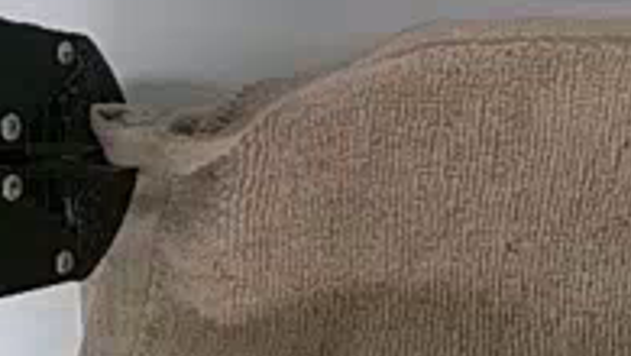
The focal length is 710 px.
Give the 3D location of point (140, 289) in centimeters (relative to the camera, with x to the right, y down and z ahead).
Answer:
(-5.0, 3.2, 20.8)

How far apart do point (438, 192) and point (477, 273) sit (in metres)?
0.026

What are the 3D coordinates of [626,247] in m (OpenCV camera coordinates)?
(0.088, 0.020, 0.193)

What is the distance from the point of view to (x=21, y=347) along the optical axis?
9.09 inches

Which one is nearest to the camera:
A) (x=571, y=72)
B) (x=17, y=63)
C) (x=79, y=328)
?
(x=17, y=63)

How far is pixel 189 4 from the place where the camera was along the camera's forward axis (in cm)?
19.3

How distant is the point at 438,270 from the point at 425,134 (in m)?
0.040

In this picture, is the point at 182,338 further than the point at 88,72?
Yes

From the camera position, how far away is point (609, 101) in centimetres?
18.4

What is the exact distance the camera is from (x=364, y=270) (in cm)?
20.5

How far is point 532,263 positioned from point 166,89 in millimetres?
115

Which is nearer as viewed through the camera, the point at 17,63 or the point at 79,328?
the point at 17,63

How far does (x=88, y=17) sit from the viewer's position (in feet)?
0.649

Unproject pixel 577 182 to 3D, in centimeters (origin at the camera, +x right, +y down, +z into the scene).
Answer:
(7.4, 0.1, 19.2)

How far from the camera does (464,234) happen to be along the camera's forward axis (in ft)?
0.654

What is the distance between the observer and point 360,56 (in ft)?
0.628

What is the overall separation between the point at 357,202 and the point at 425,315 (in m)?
0.038

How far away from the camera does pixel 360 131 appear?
19.6cm

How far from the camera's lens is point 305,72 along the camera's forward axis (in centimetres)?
19.3

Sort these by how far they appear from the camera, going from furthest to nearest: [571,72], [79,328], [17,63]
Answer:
[79,328] → [571,72] → [17,63]

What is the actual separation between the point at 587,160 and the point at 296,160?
81 millimetres

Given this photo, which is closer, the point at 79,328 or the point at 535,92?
the point at 535,92

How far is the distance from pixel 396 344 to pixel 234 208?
5.9 cm
